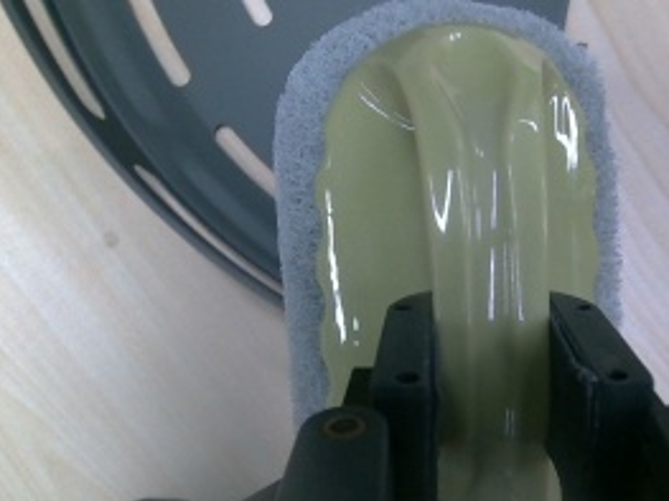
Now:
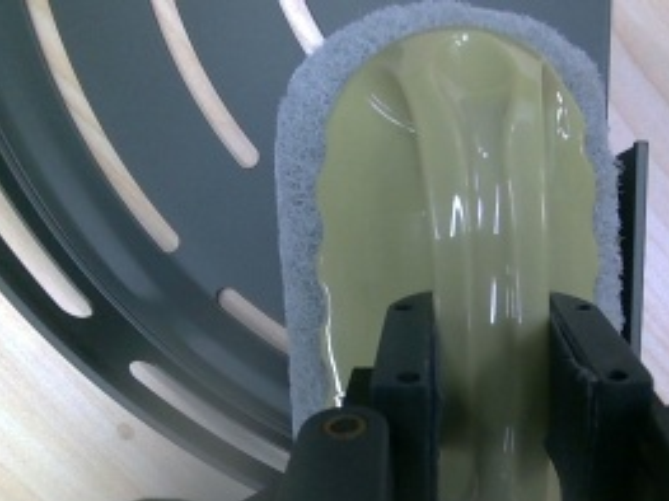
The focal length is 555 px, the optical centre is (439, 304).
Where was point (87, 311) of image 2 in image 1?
[100, 114]
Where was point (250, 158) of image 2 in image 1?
[263, 18]
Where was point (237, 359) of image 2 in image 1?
[223, 190]
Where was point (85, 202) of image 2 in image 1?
[110, 27]
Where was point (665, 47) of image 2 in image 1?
out of view
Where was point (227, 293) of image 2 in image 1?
[224, 131]
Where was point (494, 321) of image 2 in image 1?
moved
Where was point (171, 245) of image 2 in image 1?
[181, 79]
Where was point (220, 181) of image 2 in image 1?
[234, 33]
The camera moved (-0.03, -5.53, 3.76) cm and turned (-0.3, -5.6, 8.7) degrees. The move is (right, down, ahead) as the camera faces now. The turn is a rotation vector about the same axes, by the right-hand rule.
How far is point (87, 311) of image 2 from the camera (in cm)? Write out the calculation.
Match in image 1: (100, 114)
Lens distortion: small
With the camera's turn undone = (100, 114) rotated by (0.3, 5.6, -8.7) degrees = (147, 168)
Parallax in y = 168 − 311 = -143 px
Pixels from centre = 168 − 304 = -136 px
Depth = (focal length × move down − pixels from centre × move ahead) ÷ parallax = (555 × (-5.53) − (-136) × 3.76) ÷ (-143) = (-3069.15 − (-511.36)) ÷ (-143) = -2557.79 ÷ (-143) = 17.9 cm
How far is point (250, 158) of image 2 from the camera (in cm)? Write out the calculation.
Match in image 1: (263, 18)
Lens distortion: small
With the camera's turn undone = (263, 18) rotated by (0.3, 5.6, -8.7) degrees = (281, 48)
Parallax in y = 48 − 158 = -110 px
Pixels from centre = 48 − 304 = -256 px
Depth = (focal length × move down − pixels from centre × move ahead) ÷ parallax = (555 × (-5.53) − (-256) × 3.76) ÷ (-110) = (-3069.15 − (-962.56)) ÷ (-110) = -2106.59 ÷ (-110) = 19.2 cm
